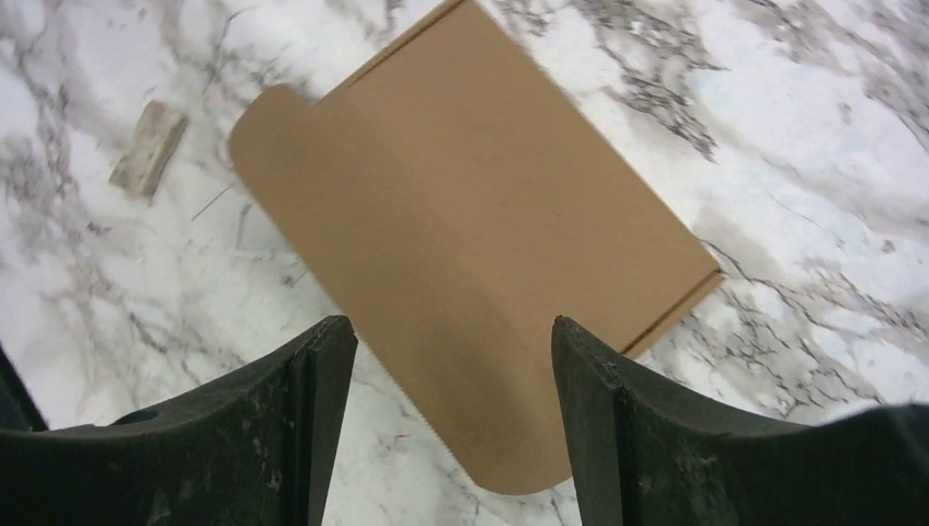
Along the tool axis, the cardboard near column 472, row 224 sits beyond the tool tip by 6.6 cm.
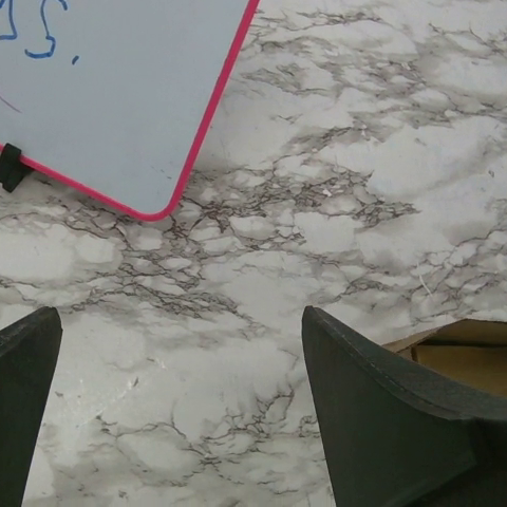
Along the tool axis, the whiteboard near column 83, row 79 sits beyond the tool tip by 22.8 cm.
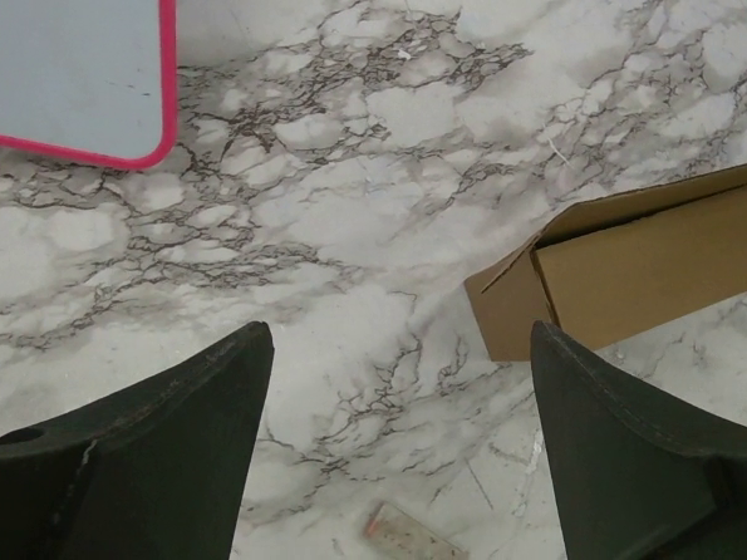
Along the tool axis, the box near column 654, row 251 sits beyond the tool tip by 8.5 cm.
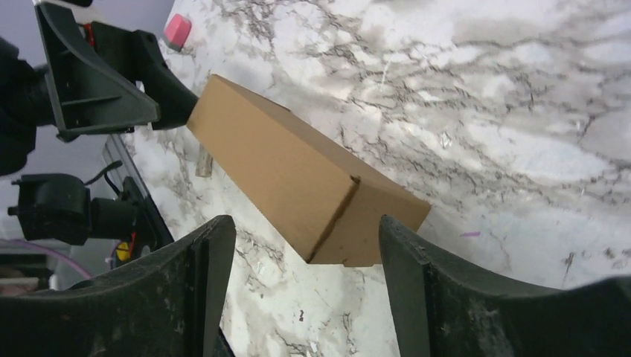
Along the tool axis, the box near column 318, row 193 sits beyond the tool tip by 1.9 cm.
